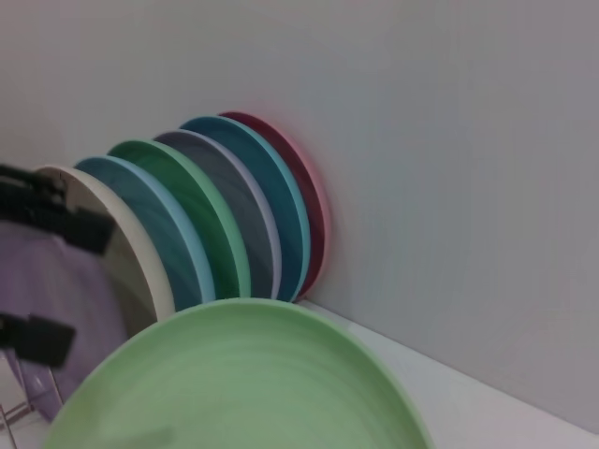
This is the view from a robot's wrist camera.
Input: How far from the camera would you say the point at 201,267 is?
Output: Its depth is about 384 millimeters.
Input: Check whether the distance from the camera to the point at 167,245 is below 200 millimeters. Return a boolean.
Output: false
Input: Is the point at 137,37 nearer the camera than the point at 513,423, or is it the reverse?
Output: the point at 513,423
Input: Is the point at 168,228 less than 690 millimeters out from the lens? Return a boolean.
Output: true
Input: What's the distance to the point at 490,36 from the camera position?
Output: The point at 490,36 sits about 358 millimeters away.
